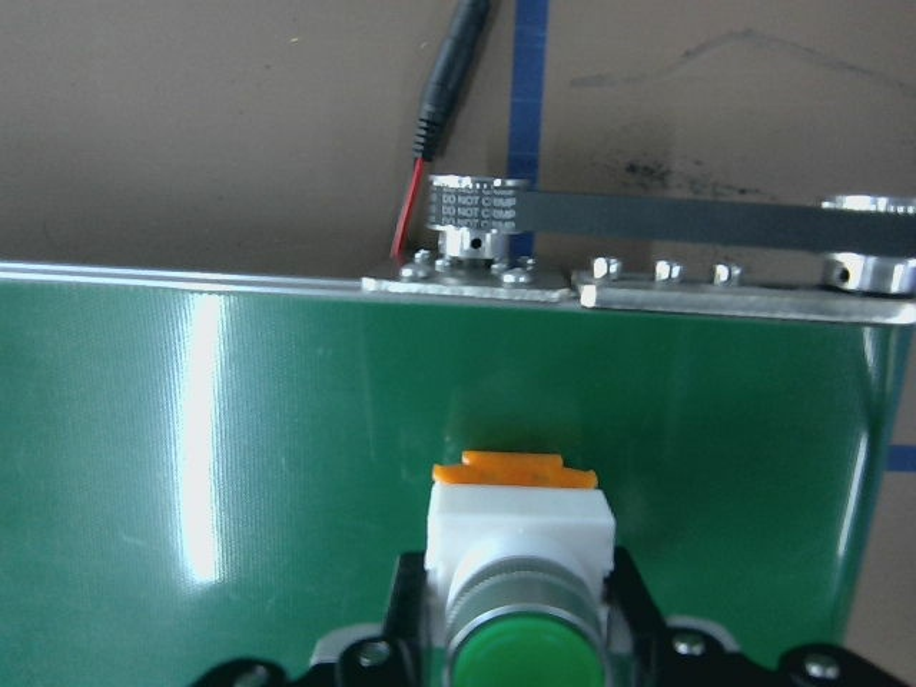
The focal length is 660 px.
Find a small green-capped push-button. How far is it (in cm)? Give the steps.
Pixel: (525, 650)
Endpoints: (458, 650), (594, 650)
Span in the image = 594 − 458 = 136 px
Actual span ≈ 2.5 cm
Distance from the camera = focal length × actual span ÷ span in the image = 660 × 2.5 ÷ 136 = 12.1 cm
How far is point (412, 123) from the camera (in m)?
0.212
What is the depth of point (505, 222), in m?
0.169
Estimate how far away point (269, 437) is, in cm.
16.6
